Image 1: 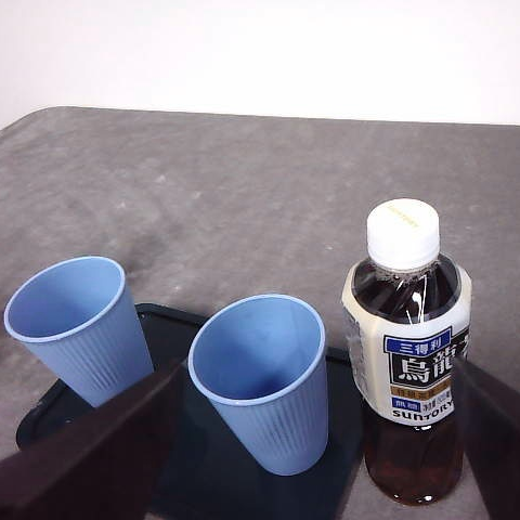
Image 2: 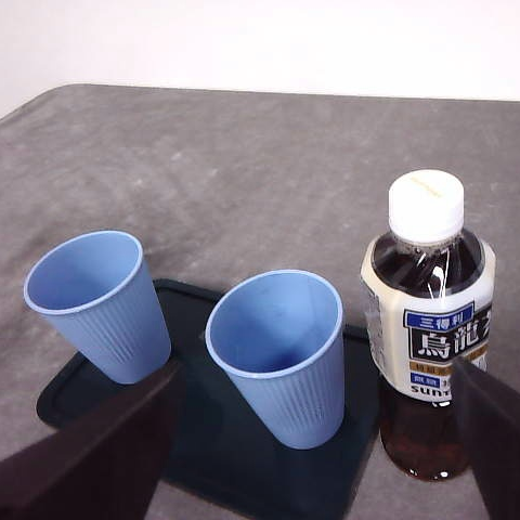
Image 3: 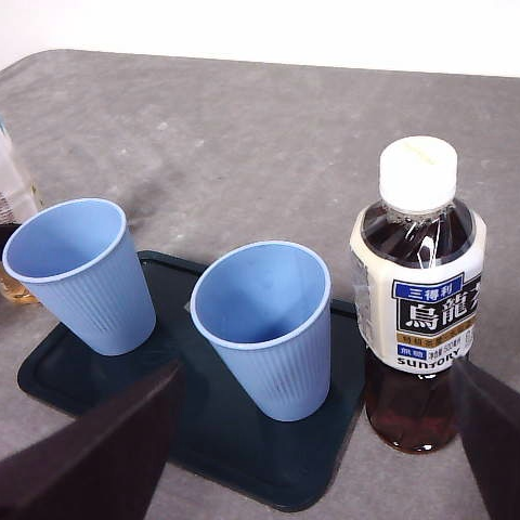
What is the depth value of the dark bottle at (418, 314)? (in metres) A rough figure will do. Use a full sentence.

From where the picture was taken, the dark bottle at (418, 314) is about 0.22m away.

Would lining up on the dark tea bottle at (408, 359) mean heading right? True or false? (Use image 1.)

true

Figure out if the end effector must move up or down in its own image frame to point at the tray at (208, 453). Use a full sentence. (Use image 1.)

In the camera picture, the jaws need to travel toward the tray at (208, 453) by going down.

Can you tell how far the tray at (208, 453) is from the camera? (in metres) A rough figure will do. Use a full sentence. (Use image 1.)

The tray at (208, 453) appears at a camera distance of 0.36m.

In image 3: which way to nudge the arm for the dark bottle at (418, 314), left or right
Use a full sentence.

In the photo, the dark bottle at (418, 314) is found to the right of the gripper.

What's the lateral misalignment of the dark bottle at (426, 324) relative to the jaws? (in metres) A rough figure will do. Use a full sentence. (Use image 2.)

For the fingers to line up with the dark bottle at (426, 324), the hand should shift 0.05m to the right.

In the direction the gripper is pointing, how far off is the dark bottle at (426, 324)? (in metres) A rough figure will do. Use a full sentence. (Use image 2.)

Counting only the direction the gripper points, the dark bottle at (426, 324) is ahead of the jaw tips by 0.08m.

